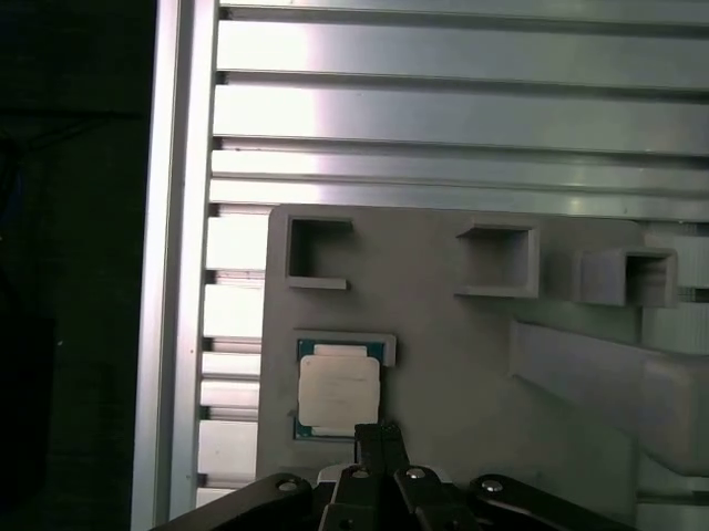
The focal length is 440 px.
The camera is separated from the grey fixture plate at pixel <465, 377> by 0.25 metres.
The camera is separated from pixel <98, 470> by 1.09 metres.
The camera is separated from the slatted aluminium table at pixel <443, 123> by 0.26 metres.
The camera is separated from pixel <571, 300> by 0.25 metres.
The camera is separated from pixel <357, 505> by 0.09 metres.
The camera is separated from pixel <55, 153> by 1.12 metres.
